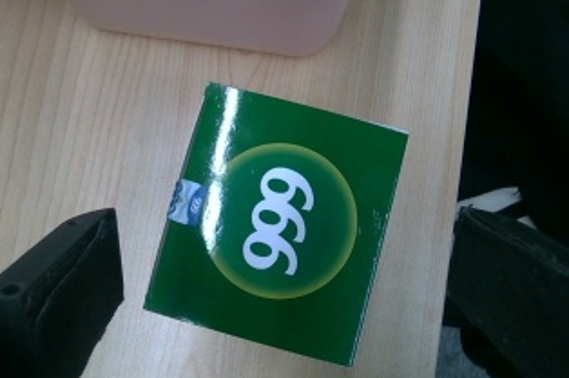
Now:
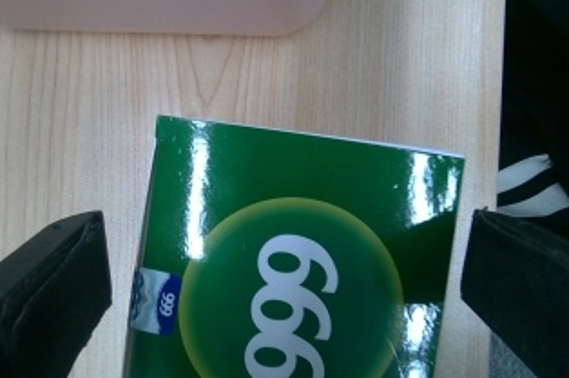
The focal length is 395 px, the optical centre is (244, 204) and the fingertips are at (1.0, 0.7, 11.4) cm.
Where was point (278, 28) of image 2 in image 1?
[297, 48]
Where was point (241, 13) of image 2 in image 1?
[270, 34]
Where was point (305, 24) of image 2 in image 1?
[318, 49]
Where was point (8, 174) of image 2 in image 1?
[77, 134]
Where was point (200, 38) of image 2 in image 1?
[238, 52]
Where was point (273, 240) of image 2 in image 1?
[273, 170]
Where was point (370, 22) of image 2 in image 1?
[369, 55]
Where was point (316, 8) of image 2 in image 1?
[327, 36]
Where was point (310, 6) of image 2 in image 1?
[322, 35]
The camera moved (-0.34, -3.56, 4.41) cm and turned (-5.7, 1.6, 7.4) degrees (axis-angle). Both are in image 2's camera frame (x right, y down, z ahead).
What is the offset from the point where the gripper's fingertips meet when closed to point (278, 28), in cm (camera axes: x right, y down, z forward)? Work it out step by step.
Match in image 1: (297, 48)
Lens distortion: small
Corrected for the turn = (297, 48) rotated by (5.7, -1.6, -7.4) degrees = (264, -4)
Parallax in y = -4 - 28 = -32 px
Pixels from centre = -4 - 204 = -208 px
Depth = (focal length × move down - pixels from centre × move ahead) / parallax = (395 × (-3.56) - (-208) × 4.41) / (-32) = (-1406.2 - (-917.28)) / (-32) = -488.92 / (-32) = 15.3 cm
Right of the camera = (x - centre x) × depth / focal length = (278 - 244) × 15.3 / 395 = 1.3 cm
Down from the camera = (y - centre y) × depth / focal length = (28 - 204) × 15.3 / 395 = -6.8 cm
Offset = (right, down, depth) - fingertips = (1.3, -6.8, 15.3) - (1.0, 0.7, 11.4) = (0.3, -7.5, 3.9) cm
Between the fingers? no
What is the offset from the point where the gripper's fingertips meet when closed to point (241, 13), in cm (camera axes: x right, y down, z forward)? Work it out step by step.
Match in image 1: (270, 34)
Lens distortion: small
Corrected for the turn = (270, 34) rotated by (5.7, -1.6, -7.4) degrees = (234, -16)
Parallax in y = -16 - 13 = -29 px
Pixels from centre = -16 - 204 = -220 px
Depth = (focal length × move down - pixels from centre × move ahead) / parallax = (395 × (-3.56) - (-220) × 4.41) / (-29) = (-1406.2 - (-970.2)) / (-29) = -436 / (-29) = 15.0 cm
Right of the camera = (x - centre x) × depth / focal length = (241 - 244) × 15.0 / 395 = -0.1 cm
Down from the camera = (y - centre y) × depth / focal length = (13 - 204) × 15.0 / 395 = -7.3 cm
Offset = (right, down, depth) - fingertips = (-0.1, -7.3, 15.0) - (1.0, 0.7, 11.4) = (-1.1, -8.0, 3.6) cm
Between the fingers? no
